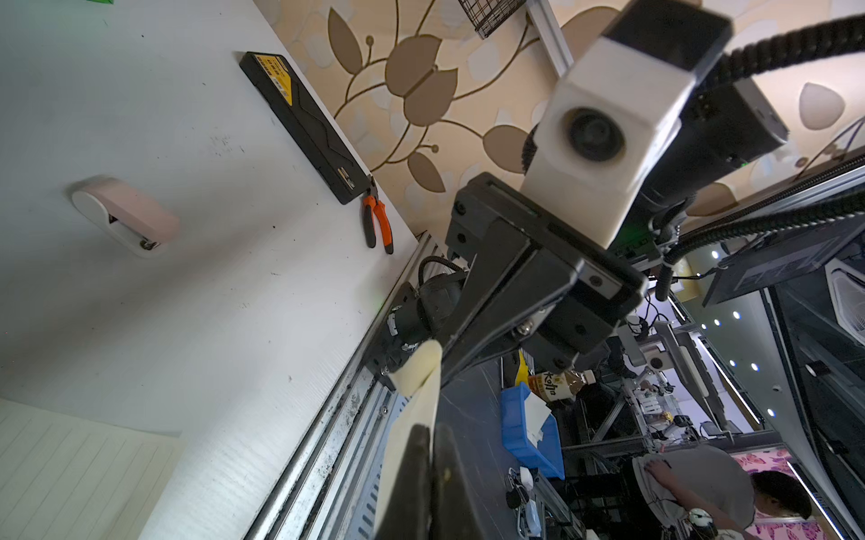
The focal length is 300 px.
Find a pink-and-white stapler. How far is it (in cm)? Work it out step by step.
Position in the image: (126, 215)
Edges: (107, 233), (138, 191)
Size in the image = sqrt((138 - 107)**2 + (233 - 191)**2) = 52 px
Physical size ~ 4.4 cm
Distance = focal length * physical size / size in the image = 300 * 4.4 / 52 = 25.4 cm
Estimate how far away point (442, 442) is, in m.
0.084
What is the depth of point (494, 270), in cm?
15.0
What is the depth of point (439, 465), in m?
0.076
